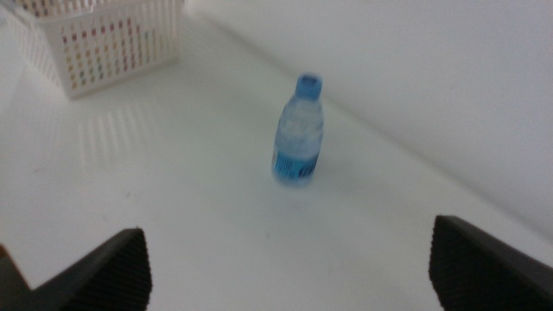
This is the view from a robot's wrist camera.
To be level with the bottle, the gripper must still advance four hundred millimetres.
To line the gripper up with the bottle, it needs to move twenty-four millimetres to the right.
